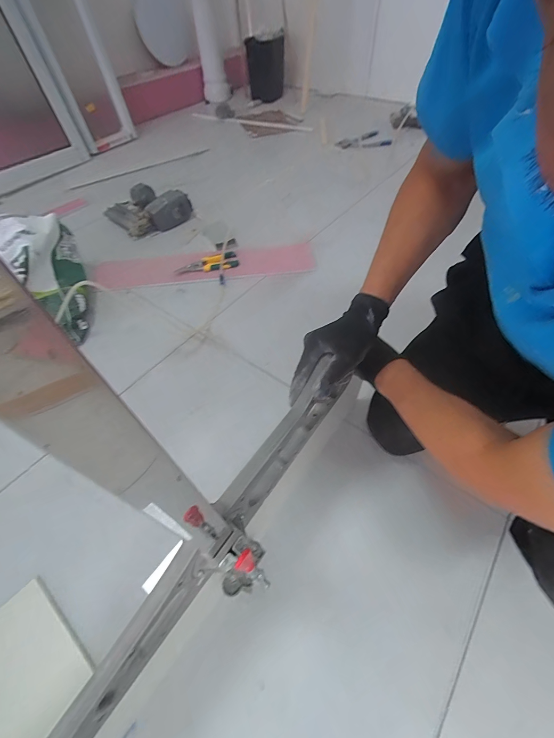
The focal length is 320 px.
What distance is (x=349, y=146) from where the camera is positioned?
142.4cm

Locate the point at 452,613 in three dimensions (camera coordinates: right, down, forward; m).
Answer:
(0.273, 0.380, 0.503)

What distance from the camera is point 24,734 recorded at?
421 millimetres

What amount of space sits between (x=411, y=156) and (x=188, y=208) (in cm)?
94.8

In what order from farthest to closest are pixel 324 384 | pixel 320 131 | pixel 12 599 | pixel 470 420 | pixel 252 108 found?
1. pixel 252 108
2. pixel 320 131
3. pixel 12 599
4. pixel 324 384
5. pixel 470 420

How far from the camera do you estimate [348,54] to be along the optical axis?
4.994 feet

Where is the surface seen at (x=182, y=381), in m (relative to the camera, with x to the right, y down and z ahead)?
(-0.227, 0.030, 0.777)

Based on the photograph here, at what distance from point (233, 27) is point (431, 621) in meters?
2.676

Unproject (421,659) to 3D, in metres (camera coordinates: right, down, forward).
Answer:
(0.211, 0.426, 0.474)

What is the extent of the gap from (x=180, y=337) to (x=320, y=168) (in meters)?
0.943

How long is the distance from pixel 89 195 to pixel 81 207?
139 millimetres

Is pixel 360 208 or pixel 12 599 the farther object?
pixel 360 208

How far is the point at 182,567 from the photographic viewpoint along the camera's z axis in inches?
12.24

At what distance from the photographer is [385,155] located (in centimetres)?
134.2

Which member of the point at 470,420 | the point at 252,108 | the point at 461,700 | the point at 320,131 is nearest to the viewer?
the point at 470,420

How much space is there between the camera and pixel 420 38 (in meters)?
1.451

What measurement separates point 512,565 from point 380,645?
0.798 ft

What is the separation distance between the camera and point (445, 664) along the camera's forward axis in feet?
1.524

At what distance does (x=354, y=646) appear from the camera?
19.43 inches

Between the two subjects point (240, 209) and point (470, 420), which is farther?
point (240, 209)

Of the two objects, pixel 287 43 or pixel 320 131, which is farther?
pixel 287 43

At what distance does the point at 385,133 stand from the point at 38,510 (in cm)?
177.3

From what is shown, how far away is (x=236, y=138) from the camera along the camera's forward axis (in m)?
1.523
